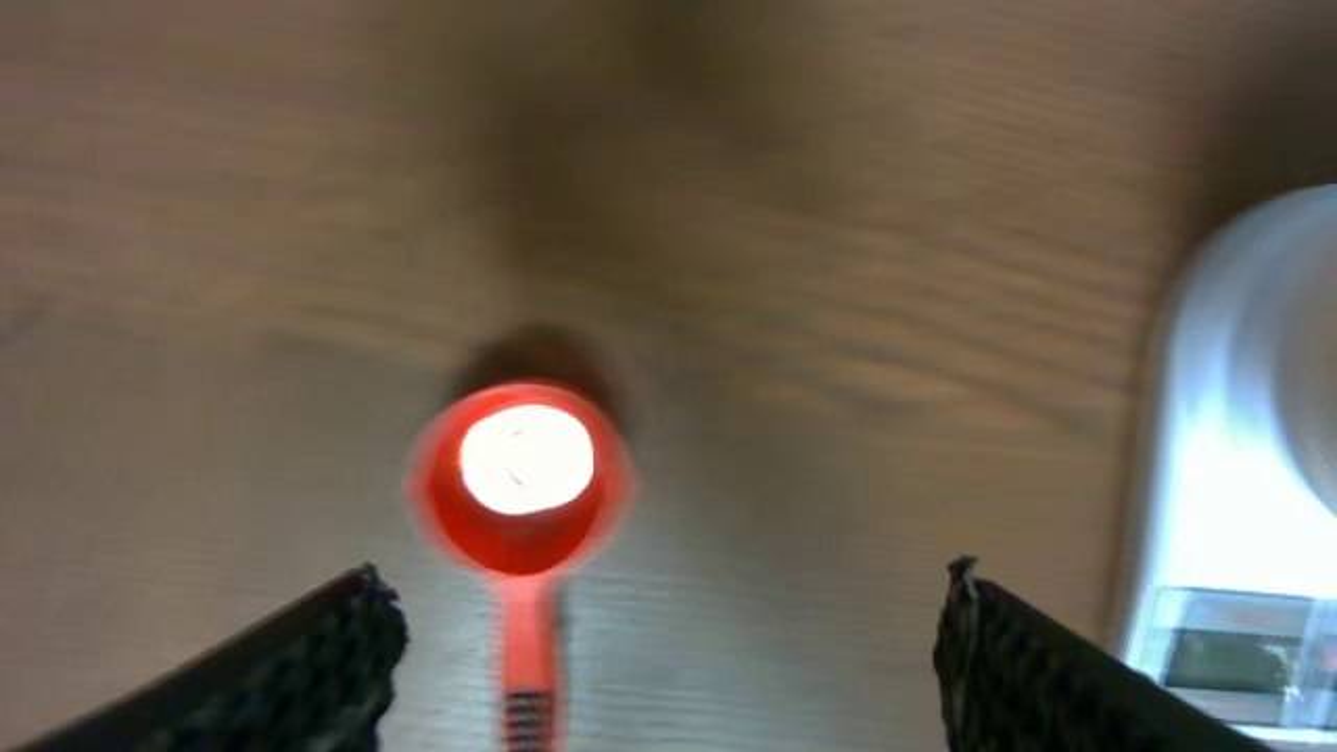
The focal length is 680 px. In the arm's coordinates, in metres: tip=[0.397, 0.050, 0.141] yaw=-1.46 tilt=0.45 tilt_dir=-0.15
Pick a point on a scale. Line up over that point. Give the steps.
Scale: at (1227, 623)
Going straight down, the gripper lands at: (620, 465)
Error right in the image ≈ 0.224 m
Error up in the image ≈ -0.059 m
Image right, in the arm's axes = (cos(yaw), sin(yaw)) = (cos(-1.46), sin(-1.46)) = (0.111, -0.994)
Image up, in the arm's axes = (-sin(yaw), cos(yaw)) = (0.994, 0.111)
Move = error right × image right + error up × image up = 0.224 × (0.111, -0.994) + (-0.059) × (0.994, 0.111) = (-0.034, -0.229) m
Goal = tip + move = (0.397, 0.050) + (-0.034, -0.229) = (0.363, -0.179) m
Length of the move = √((-0.034)² + (-0.229)²) = 0.232 m
Lined up already (within 0.02 m)? 0.232 ≥ 0.02, so no
